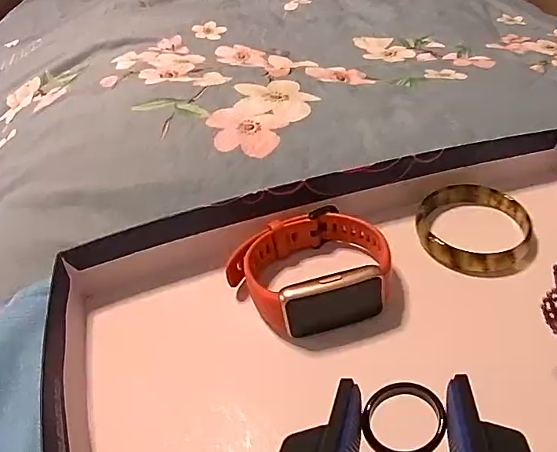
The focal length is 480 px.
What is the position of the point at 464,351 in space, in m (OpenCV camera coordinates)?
(0.075, 0.052, 0.183)

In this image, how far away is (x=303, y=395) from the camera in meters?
0.180

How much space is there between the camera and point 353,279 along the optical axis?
190 millimetres

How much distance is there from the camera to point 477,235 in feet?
0.771

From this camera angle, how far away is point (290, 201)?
9.45 inches

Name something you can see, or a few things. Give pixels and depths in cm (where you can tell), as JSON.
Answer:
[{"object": "black ring", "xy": [404, 423]}, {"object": "tray", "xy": [60, 360], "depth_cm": 18.4}]

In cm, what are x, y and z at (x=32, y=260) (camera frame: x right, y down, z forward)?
(-21.4, 2.3, 37.5)

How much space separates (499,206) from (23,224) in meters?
0.390

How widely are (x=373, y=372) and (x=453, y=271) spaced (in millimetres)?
68

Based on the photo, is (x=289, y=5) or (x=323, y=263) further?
(x=289, y=5)

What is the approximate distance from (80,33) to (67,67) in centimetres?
19.3

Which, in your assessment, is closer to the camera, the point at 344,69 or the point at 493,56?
the point at 344,69

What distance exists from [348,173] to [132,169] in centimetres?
25.6

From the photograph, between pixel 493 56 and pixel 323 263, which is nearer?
pixel 323 263

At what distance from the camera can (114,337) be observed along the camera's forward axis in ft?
0.707

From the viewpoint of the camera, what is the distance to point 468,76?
23.69 inches

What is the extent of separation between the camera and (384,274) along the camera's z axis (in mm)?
196

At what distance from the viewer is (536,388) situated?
0.162m
